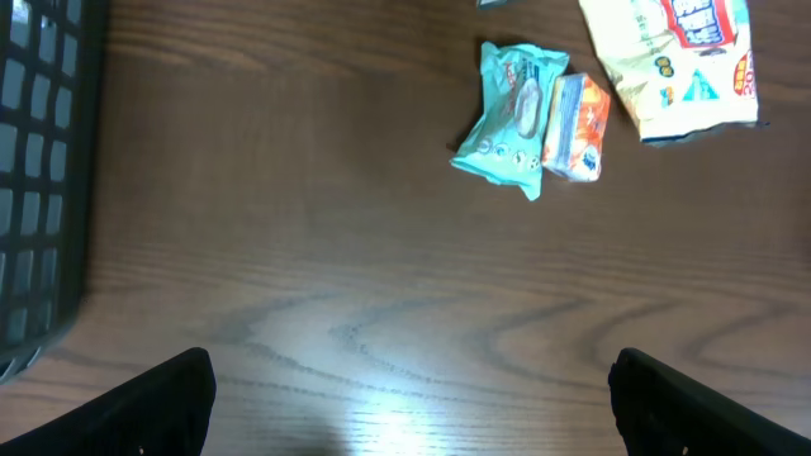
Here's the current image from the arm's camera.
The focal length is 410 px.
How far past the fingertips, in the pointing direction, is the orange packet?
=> 9.8 in
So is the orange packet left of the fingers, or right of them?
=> Right
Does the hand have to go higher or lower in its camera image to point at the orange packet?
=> Up
